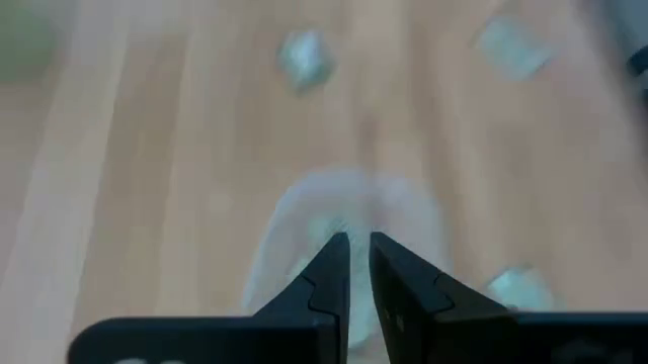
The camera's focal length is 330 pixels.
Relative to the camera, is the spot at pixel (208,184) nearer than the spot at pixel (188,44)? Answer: yes
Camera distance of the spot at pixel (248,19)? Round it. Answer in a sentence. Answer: Looking through the camera, the spot at pixel (248,19) is about 28cm away.
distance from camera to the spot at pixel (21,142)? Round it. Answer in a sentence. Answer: The range from the camera to the spot at pixel (21,142) is 23cm.
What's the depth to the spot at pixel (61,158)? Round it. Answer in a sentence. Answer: The spot at pixel (61,158) lies at roughly 23cm from the camera.
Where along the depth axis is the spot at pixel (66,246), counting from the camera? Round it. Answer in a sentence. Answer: Seen from the camera, the spot at pixel (66,246) lies at a depth of 21cm.
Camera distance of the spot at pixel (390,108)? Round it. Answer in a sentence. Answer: In this image, the depth of the spot at pixel (390,108) is roughly 25cm.
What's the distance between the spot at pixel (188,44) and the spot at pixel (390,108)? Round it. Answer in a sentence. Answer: Going straight from the spot at pixel (188,44) to the spot at pixel (390,108) covers 17cm.
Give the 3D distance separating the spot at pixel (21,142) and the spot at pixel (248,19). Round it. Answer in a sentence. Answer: distance from the spot at pixel (21,142) to the spot at pixel (248,19) is roughly 19cm
